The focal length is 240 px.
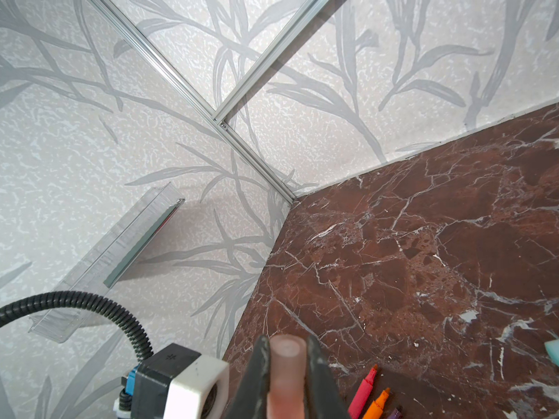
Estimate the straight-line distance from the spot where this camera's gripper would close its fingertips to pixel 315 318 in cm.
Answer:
43.5

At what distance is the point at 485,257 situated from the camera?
336 millimetres

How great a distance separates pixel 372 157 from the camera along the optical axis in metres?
0.68

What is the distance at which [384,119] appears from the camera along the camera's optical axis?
58.9cm

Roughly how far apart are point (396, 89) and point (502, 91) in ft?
0.63

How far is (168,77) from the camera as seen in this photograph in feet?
2.43

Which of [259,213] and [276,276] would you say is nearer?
[276,276]

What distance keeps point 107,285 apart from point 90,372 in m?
0.20

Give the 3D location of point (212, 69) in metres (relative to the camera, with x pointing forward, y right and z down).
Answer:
(0.689, -0.192, -0.378)

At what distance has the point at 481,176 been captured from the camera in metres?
0.42

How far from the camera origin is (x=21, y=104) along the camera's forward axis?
535 mm

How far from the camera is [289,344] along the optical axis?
0.09m

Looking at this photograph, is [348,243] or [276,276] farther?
[276,276]

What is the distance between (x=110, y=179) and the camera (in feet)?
2.01

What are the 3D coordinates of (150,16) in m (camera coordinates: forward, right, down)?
(0.649, -0.348, -0.489)

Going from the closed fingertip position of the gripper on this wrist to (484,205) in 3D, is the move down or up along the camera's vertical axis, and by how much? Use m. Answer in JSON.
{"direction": "up", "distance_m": 0.058}

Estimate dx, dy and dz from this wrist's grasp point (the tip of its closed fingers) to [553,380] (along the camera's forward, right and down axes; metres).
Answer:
(0.135, 0.274, 0.108)

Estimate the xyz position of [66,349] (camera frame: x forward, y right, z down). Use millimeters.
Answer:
(508, -452, 280)

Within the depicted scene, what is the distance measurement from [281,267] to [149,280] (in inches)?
13.92

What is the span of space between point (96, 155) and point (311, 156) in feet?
1.94

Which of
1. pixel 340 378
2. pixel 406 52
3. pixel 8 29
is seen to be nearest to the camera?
pixel 340 378

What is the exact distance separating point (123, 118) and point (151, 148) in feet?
0.31

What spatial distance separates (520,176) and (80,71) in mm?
966

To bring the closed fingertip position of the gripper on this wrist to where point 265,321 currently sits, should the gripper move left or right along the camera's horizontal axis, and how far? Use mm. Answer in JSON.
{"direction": "left", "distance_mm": 37}

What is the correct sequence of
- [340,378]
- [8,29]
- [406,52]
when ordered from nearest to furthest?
[340,378] → [406,52] → [8,29]

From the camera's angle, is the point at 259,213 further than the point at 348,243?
Yes

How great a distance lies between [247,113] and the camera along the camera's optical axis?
2.481 ft
